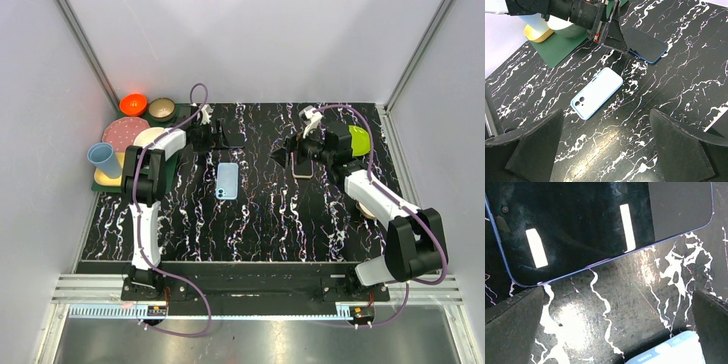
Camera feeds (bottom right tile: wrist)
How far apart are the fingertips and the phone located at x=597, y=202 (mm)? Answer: The phone located at x=597, y=202 is 52 millimetres away.
